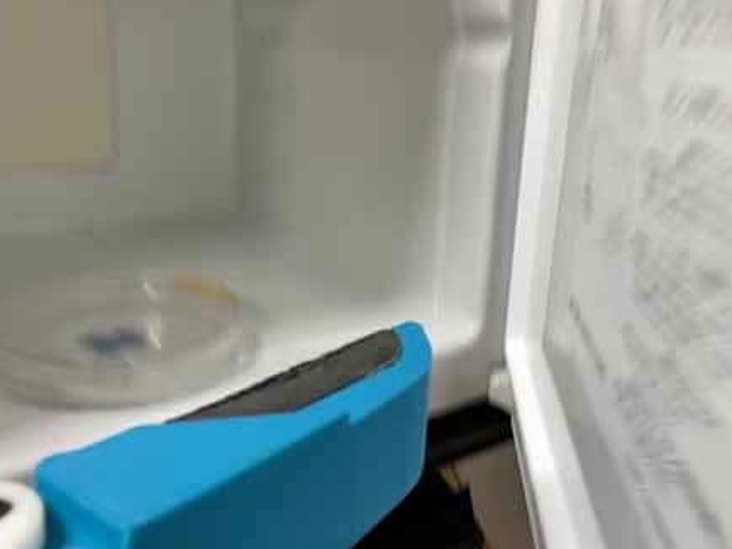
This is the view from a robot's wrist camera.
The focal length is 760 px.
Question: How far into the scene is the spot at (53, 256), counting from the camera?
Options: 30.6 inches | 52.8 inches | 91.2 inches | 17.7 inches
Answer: 17.7 inches

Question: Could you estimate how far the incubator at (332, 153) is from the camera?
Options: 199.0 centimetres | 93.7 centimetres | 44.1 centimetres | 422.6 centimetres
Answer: 44.1 centimetres

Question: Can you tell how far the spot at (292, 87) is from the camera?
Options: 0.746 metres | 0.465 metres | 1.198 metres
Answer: 0.465 metres

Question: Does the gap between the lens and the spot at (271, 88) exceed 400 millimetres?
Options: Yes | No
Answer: Yes

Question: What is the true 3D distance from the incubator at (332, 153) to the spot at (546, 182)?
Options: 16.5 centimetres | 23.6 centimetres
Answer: 16.5 centimetres

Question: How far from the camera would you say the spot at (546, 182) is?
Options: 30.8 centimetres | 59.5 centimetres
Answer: 30.8 centimetres

